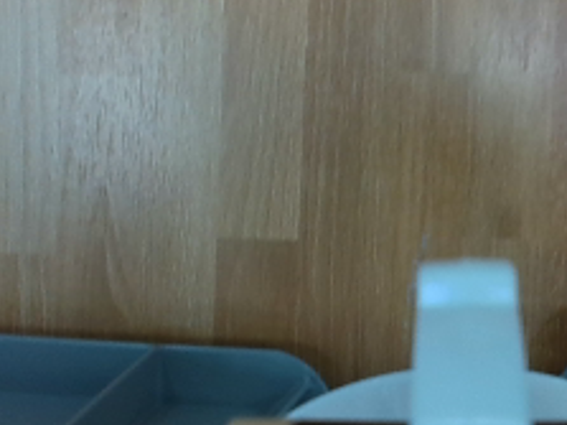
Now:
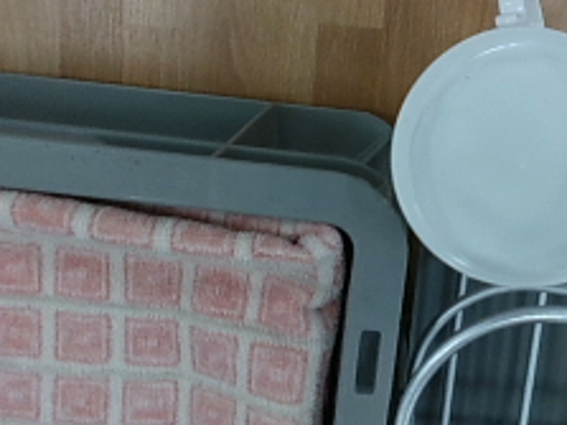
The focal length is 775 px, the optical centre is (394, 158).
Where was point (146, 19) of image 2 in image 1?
[2, 244]
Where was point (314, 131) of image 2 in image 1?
[210, 380]
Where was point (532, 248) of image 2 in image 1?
out of view
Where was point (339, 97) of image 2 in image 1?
[247, 329]
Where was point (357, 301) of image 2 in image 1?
out of view
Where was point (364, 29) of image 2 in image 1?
[275, 241]
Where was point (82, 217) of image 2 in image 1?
out of view
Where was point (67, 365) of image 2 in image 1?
out of view
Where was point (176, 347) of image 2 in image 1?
out of view
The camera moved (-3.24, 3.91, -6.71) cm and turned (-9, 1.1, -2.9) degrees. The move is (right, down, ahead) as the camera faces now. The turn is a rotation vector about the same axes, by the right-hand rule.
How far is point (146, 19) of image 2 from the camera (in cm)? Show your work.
Match in image 1: (2, 244)
Lens distortion: small
Corrected for the turn = (2, 244) rotated by (9, -1.1, 2.9) degrees = (-16, 102)
Parallax in x = -16 − 146 = -162 px
Pixels from centre = -16 − 394 = -410 px
Depth = (focal length × move right − pixels from centre × move ahead) / parallax = (775 × (-3.24) − (-410) × (-6.71)) / (-162) = (-2511 − 2751.1) / (-162) = -5262.1 / (-162) = 32.5 cm
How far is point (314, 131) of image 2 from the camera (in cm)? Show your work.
Match in image 1: (210, 380)
Lens distortion: small
Corrected for the turn = (210, 380) rotated by (9, -1.1, 2.9) degrees = (192, 244)
Parallax in x = 192 − 314 = -122 px
Pixels from centre = 192 − 394 = -202 px
Depth = (focal length × move right − pixels from centre × move ahead) / parallax = (775 × (-3.24) − (-202) × (-6.71)) / (-122) = (-2511 − 1355.42) / (-122) = -3866.42 / (-122) = 31.7 cm
